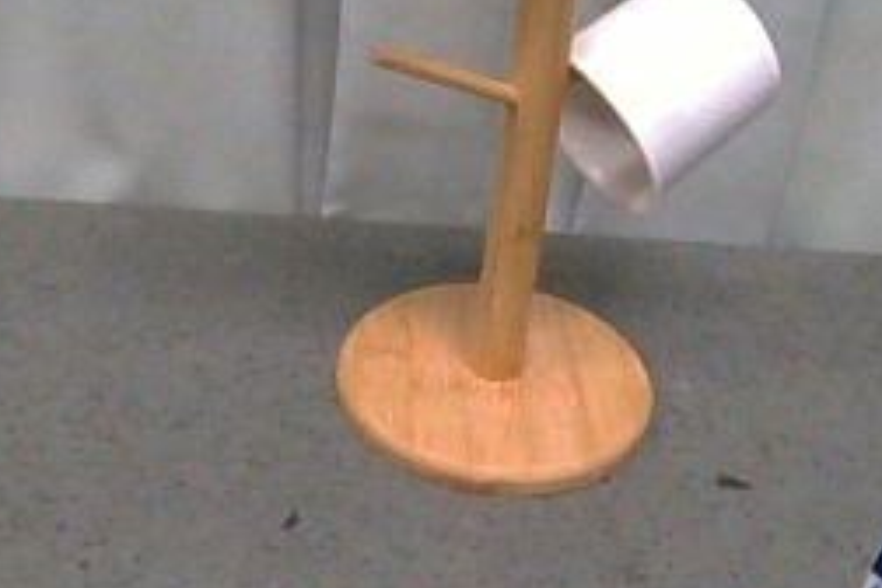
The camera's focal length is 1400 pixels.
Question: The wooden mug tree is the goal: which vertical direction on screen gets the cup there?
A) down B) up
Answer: A

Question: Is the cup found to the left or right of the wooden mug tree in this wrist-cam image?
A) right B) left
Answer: A

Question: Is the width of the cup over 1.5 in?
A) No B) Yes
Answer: B

